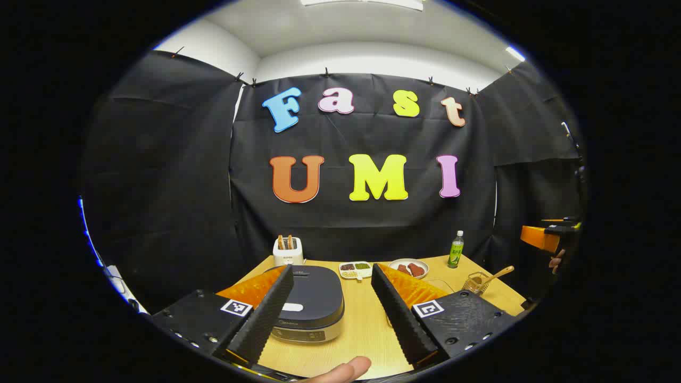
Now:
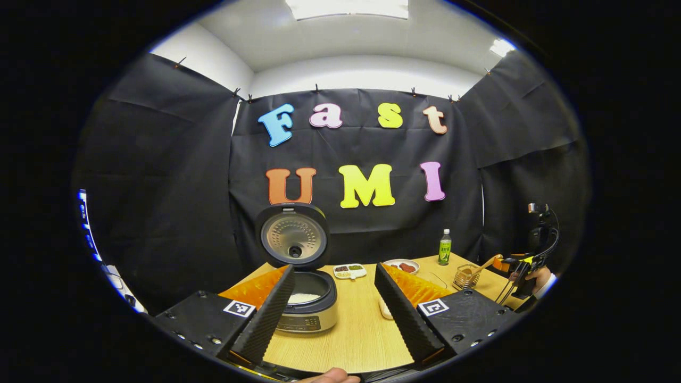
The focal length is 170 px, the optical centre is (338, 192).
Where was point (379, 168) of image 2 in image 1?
[393, 158]
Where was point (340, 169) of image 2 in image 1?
[351, 158]
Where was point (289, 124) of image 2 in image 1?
[296, 109]
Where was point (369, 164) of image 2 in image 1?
[382, 153]
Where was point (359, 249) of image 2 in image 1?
[367, 246]
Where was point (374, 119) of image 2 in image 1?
[389, 106]
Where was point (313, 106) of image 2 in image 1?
[322, 90]
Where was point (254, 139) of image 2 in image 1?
[257, 124]
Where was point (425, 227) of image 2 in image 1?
[438, 225]
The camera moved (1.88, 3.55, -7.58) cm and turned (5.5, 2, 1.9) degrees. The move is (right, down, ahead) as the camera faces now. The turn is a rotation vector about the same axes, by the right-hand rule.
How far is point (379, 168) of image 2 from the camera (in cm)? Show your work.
Match in image 1: (393, 158)
Lens distortion: too large to triangulate
Depth ~ 100.5 cm
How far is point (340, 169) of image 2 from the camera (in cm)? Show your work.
Match in image 1: (351, 158)
Lens distortion: small
Without the rotation = (351, 158) rotated by (-5.5, -2, -1.9) degrees = (344, 174)
Parallax in y = 174 - 169 = 5 px, too small to triangulate
Depth ~ 100.1 cm
